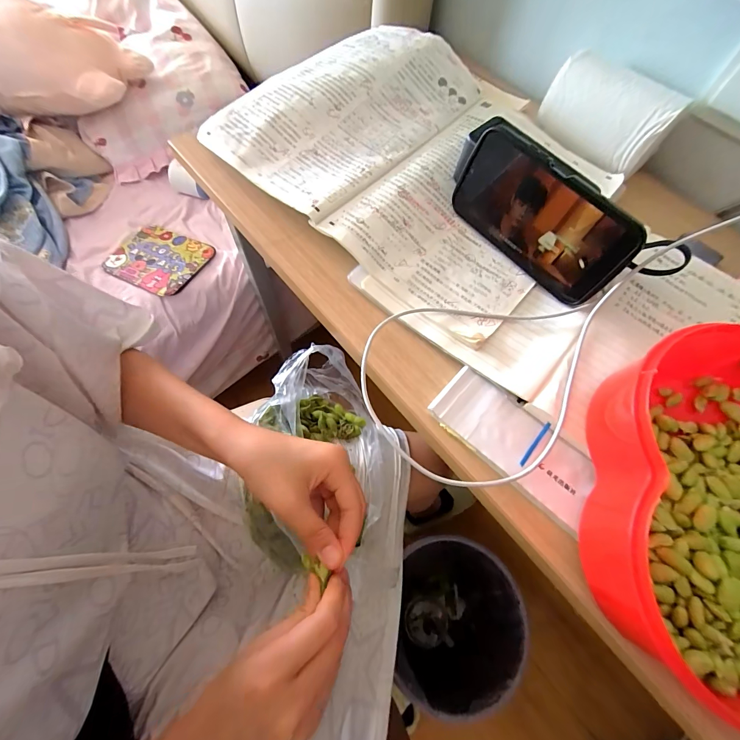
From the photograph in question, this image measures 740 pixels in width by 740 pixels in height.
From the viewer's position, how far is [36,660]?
22.9cm

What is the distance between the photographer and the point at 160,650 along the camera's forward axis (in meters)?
0.364

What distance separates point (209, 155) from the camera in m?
0.388

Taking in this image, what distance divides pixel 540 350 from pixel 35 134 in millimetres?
996

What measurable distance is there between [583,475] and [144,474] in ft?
1.468

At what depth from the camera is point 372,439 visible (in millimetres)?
480

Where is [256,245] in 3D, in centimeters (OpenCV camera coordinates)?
(-12.0, -13.1, 37.0)

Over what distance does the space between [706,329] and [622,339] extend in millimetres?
82

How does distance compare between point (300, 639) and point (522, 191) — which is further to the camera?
point (522, 191)

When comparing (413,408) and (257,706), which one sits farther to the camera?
(413,408)

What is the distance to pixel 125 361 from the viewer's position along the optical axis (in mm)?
347

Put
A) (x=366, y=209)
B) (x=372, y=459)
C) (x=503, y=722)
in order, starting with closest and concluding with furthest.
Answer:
(x=366, y=209)
(x=372, y=459)
(x=503, y=722)

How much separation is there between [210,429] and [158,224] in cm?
62.2

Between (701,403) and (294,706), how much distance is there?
34.7 centimetres

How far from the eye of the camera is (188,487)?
42.8 centimetres

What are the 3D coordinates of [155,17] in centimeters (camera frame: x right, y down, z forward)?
(-48.8, -80.2, 79.4)

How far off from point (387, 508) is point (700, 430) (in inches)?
14.17

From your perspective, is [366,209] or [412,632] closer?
[366,209]

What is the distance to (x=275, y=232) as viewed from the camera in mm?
362

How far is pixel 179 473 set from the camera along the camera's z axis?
1.424 feet

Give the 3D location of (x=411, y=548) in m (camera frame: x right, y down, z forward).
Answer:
(0.078, 0.335, 0.657)

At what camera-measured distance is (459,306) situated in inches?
12.79

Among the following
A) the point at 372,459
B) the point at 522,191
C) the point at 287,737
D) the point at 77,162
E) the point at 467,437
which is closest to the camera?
the point at 287,737
